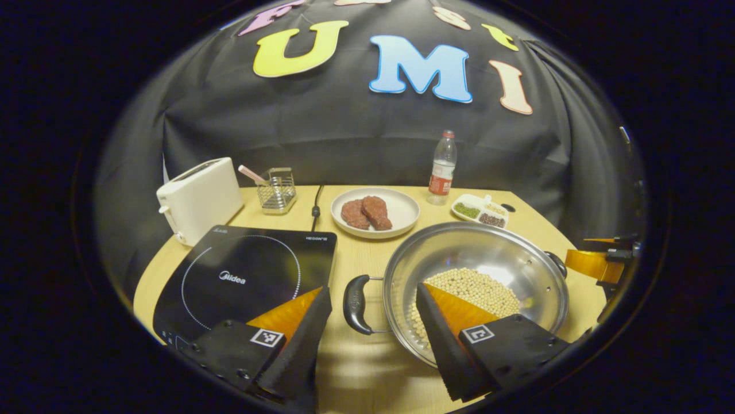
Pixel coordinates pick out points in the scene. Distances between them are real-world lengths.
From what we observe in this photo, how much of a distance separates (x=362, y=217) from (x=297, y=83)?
1.700 ft

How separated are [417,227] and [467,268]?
16.6 cm

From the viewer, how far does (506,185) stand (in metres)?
0.635

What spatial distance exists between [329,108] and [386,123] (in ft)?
0.614

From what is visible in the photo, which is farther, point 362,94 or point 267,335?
point 362,94

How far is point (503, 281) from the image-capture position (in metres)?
0.237

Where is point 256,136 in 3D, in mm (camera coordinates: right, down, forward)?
(-378, -282, 492)

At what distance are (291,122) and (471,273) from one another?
64.9cm

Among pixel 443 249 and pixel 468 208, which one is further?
pixel 468 208

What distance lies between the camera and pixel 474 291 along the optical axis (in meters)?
0.225

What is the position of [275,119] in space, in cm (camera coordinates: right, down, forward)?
(-29.9, -33.3, 47.3)

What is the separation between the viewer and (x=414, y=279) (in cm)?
24.8

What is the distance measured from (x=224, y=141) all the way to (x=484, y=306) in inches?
34.30

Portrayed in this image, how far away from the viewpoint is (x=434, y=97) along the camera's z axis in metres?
0.471

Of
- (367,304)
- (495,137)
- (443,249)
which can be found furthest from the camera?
(495,137)

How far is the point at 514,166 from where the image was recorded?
0.586 m

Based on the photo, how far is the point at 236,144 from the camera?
489 mm

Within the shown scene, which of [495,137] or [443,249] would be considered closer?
[443,249]

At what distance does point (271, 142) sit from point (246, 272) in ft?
1.622

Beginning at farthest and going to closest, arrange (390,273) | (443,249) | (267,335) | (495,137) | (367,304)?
(495,137), (443,249), (367,304), (390,273), (267,335)

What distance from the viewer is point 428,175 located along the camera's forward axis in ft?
2.028

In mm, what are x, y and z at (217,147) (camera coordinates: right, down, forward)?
(-565, -266, 476)

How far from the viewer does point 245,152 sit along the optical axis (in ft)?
1.688
